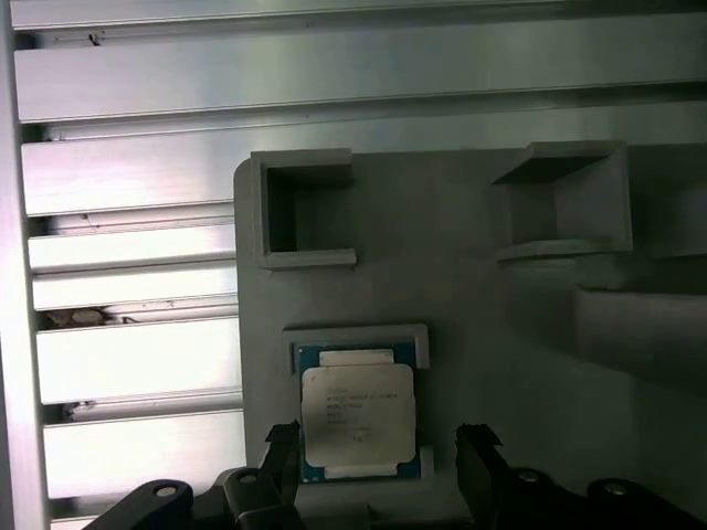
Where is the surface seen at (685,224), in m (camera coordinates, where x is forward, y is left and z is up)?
(0.169, -0.130, 0.018)

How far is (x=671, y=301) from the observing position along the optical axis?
13.4 cm

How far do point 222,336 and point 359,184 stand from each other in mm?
86

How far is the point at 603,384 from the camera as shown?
185 mm

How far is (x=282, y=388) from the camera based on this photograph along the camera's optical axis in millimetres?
178

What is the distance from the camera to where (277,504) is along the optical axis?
0.096 metres

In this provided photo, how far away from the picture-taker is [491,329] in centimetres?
18.3

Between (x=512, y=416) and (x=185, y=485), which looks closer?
(x=185, y=485)

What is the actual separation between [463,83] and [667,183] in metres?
0.098

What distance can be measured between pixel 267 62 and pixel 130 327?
0.127 m

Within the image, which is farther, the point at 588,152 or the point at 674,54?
the point at 674,54

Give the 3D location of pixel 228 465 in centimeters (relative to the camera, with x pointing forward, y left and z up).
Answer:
(18.5, 5.3, -8.3)

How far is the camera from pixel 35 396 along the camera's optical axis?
0.599 ft

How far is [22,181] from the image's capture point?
0.183 meters

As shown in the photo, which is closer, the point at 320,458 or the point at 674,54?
the point at 320,458

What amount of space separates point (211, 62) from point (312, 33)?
0.045 metres

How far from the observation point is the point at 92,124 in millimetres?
185

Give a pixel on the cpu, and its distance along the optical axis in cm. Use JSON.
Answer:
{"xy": [359, 410], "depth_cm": 16.6}

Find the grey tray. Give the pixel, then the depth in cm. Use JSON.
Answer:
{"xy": [497, 331], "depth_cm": 18.3}
